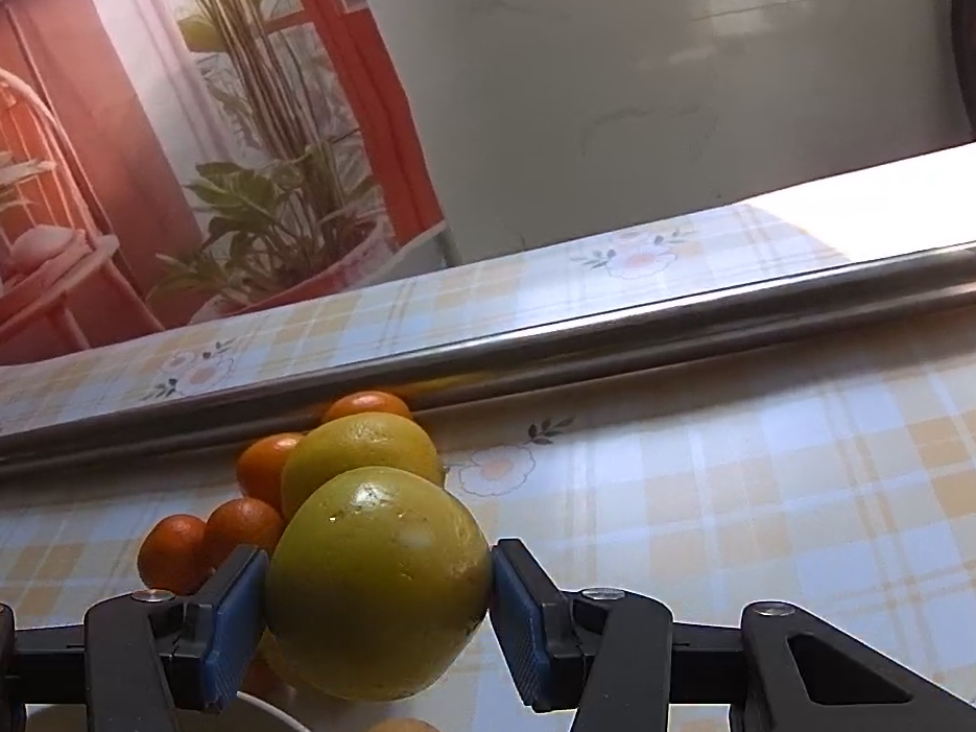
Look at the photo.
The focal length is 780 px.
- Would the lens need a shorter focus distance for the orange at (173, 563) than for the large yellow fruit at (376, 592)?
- No
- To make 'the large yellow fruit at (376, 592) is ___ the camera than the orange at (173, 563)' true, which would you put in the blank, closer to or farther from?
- Closer to
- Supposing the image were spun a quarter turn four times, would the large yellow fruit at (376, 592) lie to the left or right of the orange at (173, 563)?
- Right
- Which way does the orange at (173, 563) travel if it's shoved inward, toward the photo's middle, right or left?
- Right
